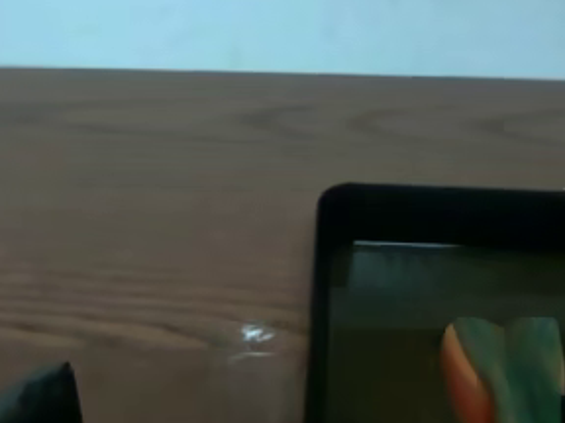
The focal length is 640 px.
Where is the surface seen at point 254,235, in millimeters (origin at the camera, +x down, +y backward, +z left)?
(14, -393, 17)

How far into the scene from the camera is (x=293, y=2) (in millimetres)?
557

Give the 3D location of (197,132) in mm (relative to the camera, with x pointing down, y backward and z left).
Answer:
(-63, -501, 66)

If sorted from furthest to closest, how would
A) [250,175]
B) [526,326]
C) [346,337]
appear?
[250,175] → [346,337] → [526,326]

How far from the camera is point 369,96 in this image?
553mm

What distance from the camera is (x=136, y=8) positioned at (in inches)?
22.29

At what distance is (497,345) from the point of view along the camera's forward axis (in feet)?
0.900

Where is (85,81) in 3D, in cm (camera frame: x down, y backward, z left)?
(-11.8, -57.6, 17.6)

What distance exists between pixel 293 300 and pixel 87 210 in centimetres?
15.4

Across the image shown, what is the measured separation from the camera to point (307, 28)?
0.570 m

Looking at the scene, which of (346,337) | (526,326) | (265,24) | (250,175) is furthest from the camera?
(265,24)

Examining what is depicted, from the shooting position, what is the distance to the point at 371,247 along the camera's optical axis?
0.377 m

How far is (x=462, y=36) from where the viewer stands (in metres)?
0.568

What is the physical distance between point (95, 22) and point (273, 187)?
10.31 inches

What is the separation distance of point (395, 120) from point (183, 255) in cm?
22.9

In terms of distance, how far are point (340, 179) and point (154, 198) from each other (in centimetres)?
12.7

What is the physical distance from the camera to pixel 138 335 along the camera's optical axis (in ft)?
1.076

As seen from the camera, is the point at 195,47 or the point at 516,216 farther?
the point at 195,47

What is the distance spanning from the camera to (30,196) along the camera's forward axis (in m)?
0.427

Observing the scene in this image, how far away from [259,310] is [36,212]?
0.168m

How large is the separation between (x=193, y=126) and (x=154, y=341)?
0.226 meters

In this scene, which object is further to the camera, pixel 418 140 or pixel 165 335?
pixel 418 140
